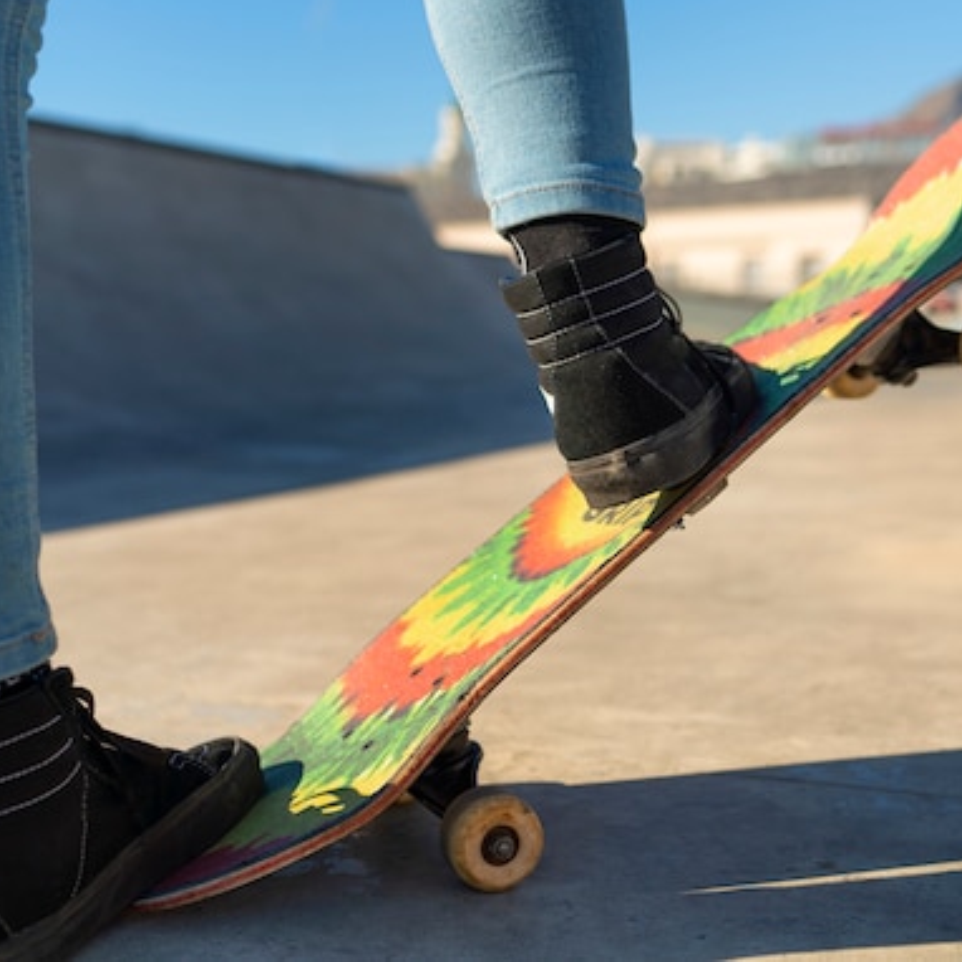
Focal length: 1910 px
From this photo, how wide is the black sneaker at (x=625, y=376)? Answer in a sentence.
In reality, the black sneaker at (x=625, y=376) is 10.3 centimeters wide.
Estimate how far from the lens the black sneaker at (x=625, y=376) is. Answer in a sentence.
The black sneaker at (x=625, y=376) has a depth from the camera of 106.9 centimeters.
